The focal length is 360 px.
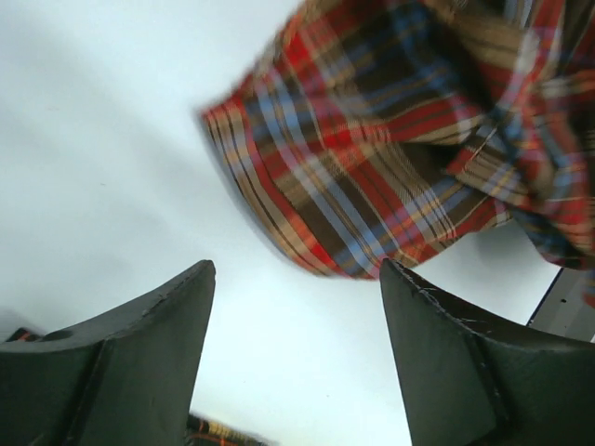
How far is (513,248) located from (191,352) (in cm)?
34.4

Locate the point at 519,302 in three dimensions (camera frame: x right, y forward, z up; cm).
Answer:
(23.1, 37.4, -8.3)

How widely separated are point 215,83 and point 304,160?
7.1 centimetres

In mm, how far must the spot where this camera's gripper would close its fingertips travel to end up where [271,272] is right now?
100

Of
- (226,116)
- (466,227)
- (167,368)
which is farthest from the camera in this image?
(466,227)

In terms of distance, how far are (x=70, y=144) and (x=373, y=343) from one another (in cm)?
25.0

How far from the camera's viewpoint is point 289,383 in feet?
0.866

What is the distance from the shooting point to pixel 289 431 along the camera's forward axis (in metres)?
0.270

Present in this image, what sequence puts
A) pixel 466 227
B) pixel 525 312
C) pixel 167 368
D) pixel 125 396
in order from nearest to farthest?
pixel 125 396 < pixel 167 368 < pixel 466 227 < pixel 525 312

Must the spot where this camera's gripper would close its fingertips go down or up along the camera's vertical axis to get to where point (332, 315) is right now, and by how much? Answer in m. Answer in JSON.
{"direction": "down", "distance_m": 0.051}

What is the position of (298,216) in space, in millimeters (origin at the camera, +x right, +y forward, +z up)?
(0, 238, 5)

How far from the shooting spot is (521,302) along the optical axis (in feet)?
1.234

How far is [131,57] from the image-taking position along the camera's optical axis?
0.638ft

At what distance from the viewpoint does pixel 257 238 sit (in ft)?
0.784

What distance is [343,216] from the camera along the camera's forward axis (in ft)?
0.802

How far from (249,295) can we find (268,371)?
0.059 meters

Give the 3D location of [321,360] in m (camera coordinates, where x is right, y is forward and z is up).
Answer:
(0.017, 0.273, -0.104)

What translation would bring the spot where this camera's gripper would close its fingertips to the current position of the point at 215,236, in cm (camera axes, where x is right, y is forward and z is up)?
(-5.0, 7.7, 1.0)

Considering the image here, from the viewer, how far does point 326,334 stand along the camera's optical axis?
27.2 centimetres

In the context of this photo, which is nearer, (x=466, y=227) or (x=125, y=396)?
(x=125, y=396)

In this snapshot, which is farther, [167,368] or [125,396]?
[167,368]

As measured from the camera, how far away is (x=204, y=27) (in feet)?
0.684

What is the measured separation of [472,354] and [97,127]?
0.201m

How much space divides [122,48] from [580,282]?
500mm

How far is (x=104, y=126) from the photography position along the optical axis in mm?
193

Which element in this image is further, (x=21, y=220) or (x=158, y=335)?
(x=21, y=220)

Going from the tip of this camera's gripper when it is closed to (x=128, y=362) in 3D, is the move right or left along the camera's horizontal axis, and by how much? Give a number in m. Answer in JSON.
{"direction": "left", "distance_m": 0.035}
